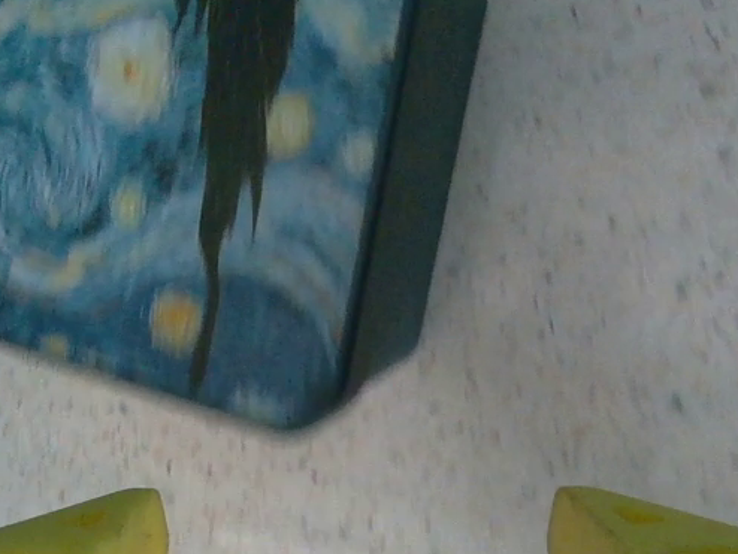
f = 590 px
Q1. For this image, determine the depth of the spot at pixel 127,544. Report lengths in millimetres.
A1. 77

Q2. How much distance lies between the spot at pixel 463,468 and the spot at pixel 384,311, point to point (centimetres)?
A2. 7.8

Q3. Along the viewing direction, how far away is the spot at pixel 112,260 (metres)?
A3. 0.127

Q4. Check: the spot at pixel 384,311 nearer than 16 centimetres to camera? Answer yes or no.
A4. yes

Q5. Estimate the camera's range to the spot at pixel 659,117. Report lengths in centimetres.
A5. 16.2

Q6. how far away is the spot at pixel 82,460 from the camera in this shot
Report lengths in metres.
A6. 0.227

